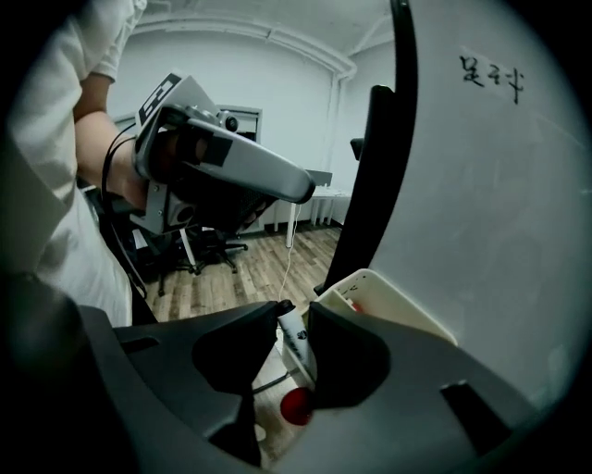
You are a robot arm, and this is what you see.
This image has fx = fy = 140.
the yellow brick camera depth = Can't see any yellow brick.
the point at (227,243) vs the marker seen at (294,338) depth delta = 1.62 m.
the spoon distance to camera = Not in the image.
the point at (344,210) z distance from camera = 2.51 m.
